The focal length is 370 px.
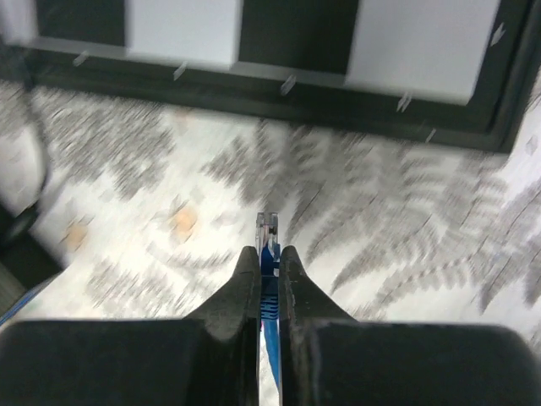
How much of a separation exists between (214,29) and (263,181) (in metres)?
0.068

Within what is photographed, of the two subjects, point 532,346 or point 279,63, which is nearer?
point 279,63

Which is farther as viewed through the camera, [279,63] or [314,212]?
[314,212]

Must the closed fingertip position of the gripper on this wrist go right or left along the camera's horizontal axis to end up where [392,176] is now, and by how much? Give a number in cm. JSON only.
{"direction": "right", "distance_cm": 5.1}

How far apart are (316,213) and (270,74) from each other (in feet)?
0.227

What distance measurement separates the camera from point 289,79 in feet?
0.369

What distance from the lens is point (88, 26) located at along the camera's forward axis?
0.390 feet

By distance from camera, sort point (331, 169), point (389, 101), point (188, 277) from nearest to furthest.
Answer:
point (389, 101)
point (331, 169)
point (188, 277)

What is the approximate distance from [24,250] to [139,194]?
69 mm

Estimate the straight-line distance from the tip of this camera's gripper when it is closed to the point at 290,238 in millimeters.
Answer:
22

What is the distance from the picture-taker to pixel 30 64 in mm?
127

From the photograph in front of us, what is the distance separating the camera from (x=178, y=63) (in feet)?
0.384

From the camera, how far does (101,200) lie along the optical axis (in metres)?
0.181

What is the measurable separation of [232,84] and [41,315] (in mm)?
185

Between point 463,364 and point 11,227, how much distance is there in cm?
21.0

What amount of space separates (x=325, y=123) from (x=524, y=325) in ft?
0.436

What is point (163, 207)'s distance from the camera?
0.176m

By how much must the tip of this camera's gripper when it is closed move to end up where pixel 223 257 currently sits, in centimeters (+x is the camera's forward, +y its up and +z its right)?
(2.9, -0.6, -2.3)

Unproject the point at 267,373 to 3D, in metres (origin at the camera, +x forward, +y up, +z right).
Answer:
(0.096, -0.045, -0.001)

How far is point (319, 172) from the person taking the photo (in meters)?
0.157

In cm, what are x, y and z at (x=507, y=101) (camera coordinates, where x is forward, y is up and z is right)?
(10.3, 2.9, 6.7)

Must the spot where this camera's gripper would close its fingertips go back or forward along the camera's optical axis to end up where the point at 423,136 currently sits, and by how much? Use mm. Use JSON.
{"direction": "back", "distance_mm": 38}

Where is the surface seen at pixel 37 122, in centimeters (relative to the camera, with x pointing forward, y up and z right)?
(17.5, 3.9, -11.1)

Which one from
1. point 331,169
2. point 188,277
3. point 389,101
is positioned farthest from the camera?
point 188,277

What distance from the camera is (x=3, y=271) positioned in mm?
173

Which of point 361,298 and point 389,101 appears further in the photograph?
point 361,298

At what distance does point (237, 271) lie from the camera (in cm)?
11.2
